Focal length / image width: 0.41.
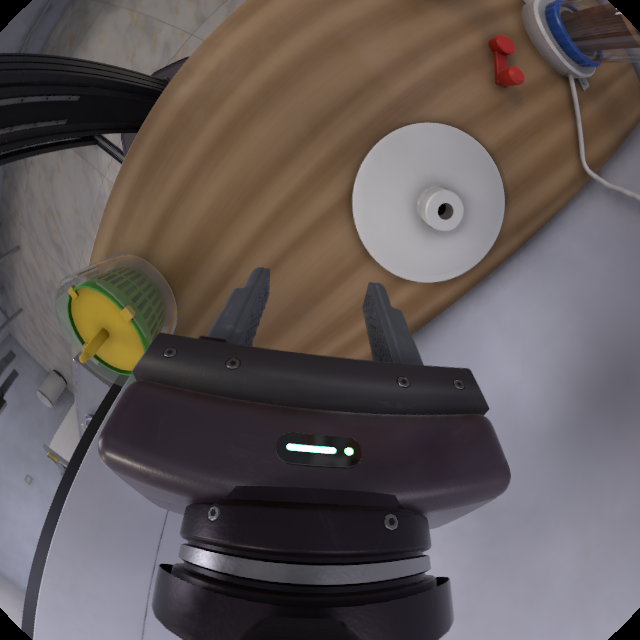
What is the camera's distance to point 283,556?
29 mm

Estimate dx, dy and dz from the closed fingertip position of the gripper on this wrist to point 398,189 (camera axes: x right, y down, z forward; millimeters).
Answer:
(81, -113, 71)

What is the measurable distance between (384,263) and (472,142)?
0.17 meters

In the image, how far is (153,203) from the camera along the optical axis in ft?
0.81

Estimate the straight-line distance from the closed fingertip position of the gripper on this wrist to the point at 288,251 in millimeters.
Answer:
142

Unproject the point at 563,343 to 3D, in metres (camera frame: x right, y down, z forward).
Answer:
(0.230, 0.022, 0.168)

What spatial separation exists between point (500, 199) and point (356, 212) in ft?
0.57

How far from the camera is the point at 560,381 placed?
154 millimetres

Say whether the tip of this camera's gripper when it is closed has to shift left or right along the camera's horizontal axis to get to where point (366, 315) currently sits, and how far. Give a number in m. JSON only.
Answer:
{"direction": "right", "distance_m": 0.029}

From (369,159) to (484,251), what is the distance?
176 mm

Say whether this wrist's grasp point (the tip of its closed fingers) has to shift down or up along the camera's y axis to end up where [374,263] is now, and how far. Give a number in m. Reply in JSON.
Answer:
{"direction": "up", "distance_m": 0.046}

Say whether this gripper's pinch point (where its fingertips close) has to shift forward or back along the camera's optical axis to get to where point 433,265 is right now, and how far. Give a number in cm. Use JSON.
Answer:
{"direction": "forward", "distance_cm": 11.8}

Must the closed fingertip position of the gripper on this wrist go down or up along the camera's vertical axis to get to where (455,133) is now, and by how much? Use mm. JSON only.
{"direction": "up", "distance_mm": 171}

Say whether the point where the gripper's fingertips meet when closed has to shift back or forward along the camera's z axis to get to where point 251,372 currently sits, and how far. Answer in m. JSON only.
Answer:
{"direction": "back", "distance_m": 0.094}

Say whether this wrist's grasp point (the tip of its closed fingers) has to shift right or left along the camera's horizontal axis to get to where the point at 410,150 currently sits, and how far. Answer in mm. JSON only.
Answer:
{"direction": "right", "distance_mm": 91}

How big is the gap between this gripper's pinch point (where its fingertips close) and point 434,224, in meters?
0.16

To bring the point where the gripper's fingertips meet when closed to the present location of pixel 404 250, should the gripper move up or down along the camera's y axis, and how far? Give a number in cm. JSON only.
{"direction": "up", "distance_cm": 5.8}

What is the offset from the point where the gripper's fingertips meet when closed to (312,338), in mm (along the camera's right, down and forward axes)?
(-9, 46, 197)

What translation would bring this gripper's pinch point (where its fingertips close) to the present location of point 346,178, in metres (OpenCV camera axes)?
(0.029, -0.126, 0.076)

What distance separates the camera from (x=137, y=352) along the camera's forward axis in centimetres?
26.9
